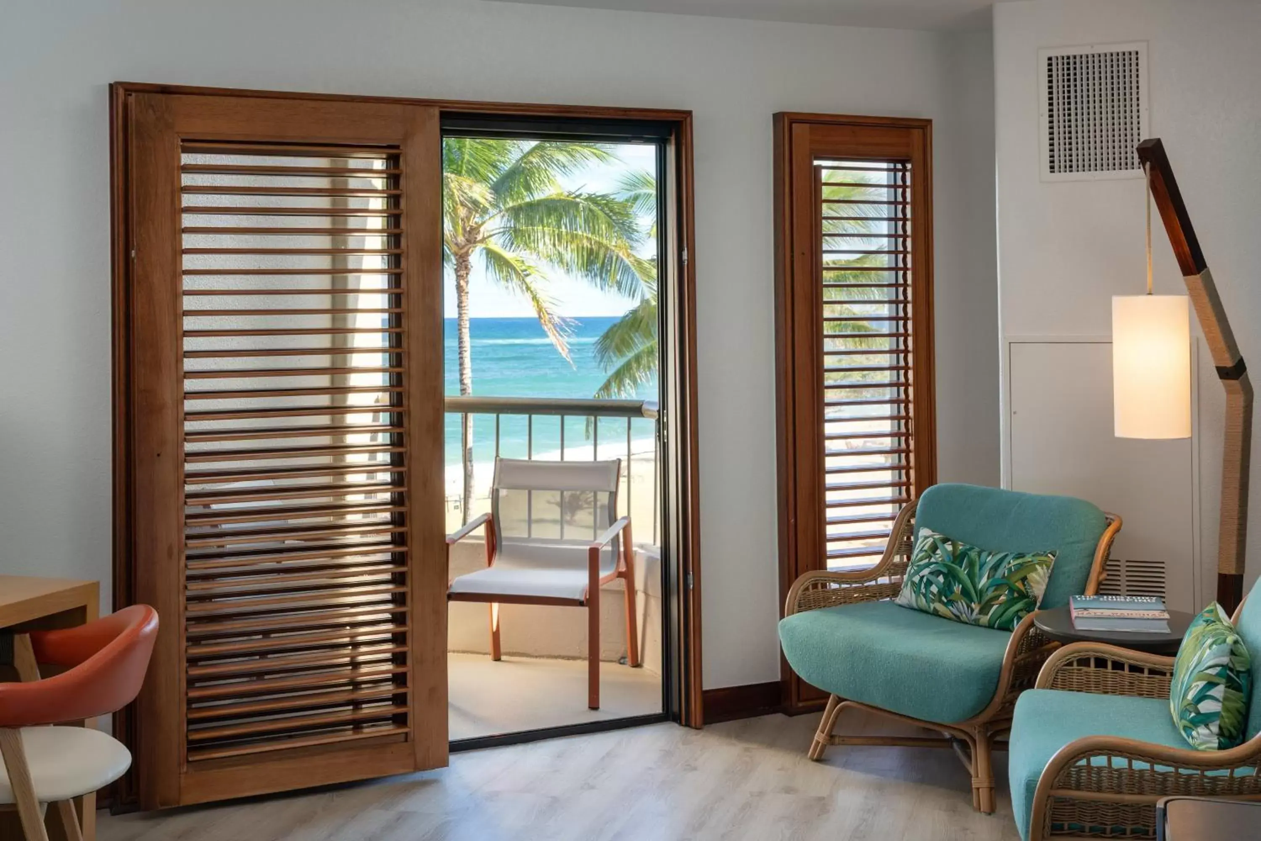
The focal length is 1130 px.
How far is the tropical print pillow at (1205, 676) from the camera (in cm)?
237.9
